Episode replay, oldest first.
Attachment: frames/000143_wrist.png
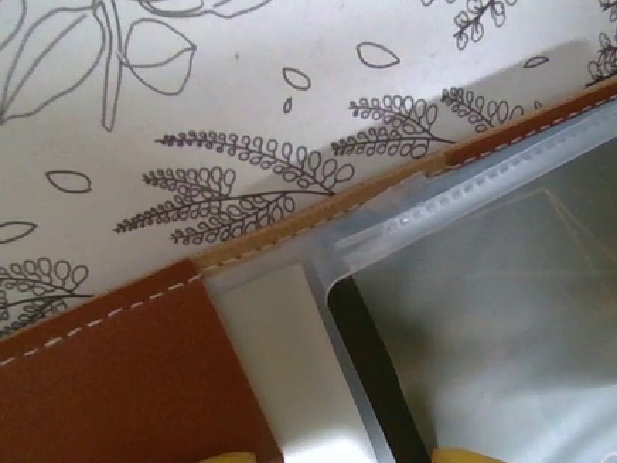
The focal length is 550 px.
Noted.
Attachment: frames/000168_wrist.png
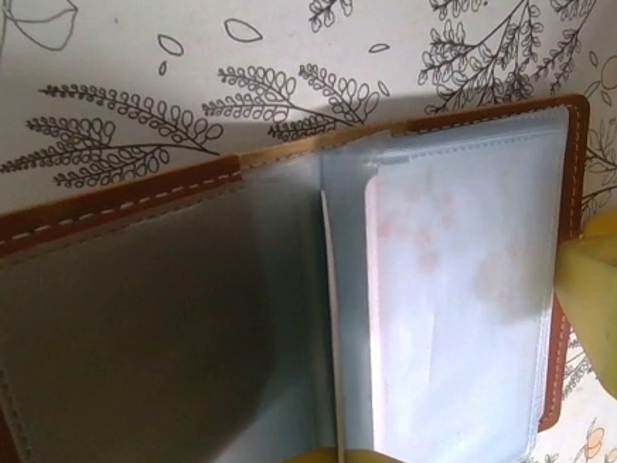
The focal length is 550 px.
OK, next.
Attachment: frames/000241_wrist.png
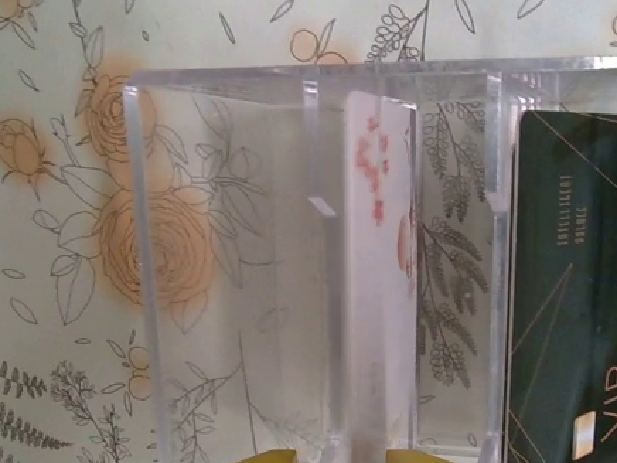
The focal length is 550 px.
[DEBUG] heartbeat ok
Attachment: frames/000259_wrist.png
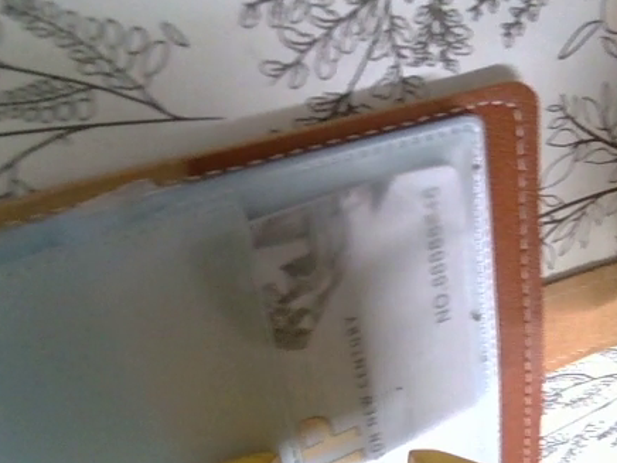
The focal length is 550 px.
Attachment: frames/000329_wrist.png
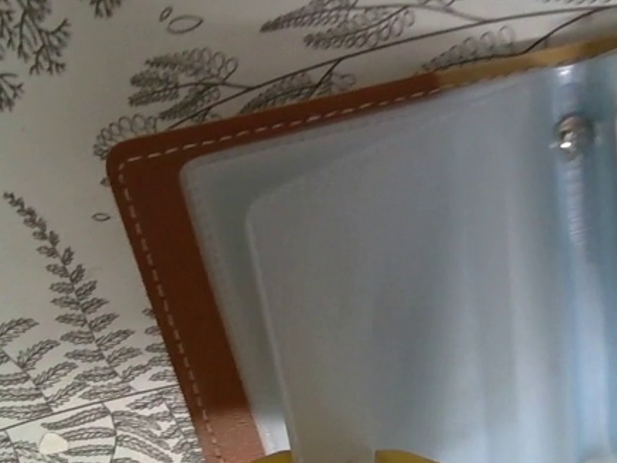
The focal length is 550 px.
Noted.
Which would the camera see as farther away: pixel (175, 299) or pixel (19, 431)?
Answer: pixel (19, 431)
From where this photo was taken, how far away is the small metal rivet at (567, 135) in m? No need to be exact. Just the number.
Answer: 0.10
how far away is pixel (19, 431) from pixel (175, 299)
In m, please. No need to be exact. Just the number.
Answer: 0.06
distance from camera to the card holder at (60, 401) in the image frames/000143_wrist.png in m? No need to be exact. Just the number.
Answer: 0.08
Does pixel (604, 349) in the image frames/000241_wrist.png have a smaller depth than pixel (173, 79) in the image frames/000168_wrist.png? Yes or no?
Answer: no
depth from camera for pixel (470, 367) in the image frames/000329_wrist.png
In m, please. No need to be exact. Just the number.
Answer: 0.11
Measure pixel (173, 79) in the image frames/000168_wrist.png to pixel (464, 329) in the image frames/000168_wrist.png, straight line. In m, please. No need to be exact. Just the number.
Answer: 0.08
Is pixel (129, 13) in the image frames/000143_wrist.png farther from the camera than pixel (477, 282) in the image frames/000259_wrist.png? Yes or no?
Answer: no
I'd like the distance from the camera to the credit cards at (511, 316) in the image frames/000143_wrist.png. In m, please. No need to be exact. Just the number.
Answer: 0.09
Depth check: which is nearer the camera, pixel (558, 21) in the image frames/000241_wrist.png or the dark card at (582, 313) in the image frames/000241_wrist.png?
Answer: dark card at (582, 313) in the image frames/000241_wrist.png
